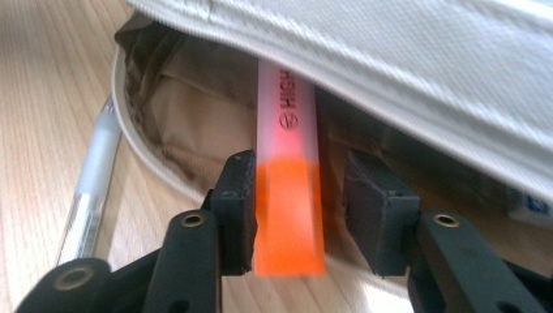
depth of the spot at pixel <31, 239> relative to the spot at pixel <277, 189>, how much more
[cm]
Answer: about 3.4 centimeters
Tell me the distance between the camera and the orange highlighter at <290, 215>. [cm]
Answer: about 8.4 centimeters
Between the spot at pixel <277, 189> and the orange highlighter at <290, 215>, how far is it in cm?
Answer: about 0.9 centimeters
distance from camera to the spot at pixel <185, 153> in cm?
Answer: about 12.3 centimeters
What is the true 3D distance from the spot at pixel <31, 239> to the spot at pixel <24, 218> in cm?
Answer: about 1.1 centimeters
